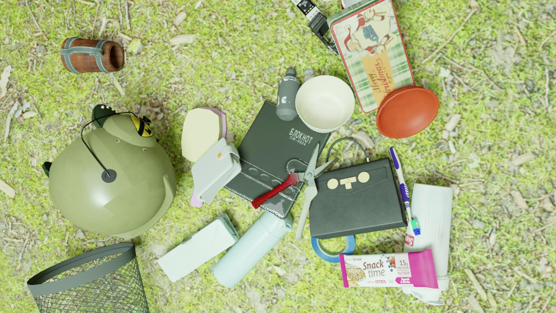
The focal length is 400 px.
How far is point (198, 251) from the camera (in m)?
0.854
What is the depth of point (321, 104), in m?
0.771
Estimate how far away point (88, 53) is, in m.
0.853
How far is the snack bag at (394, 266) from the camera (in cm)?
76.9
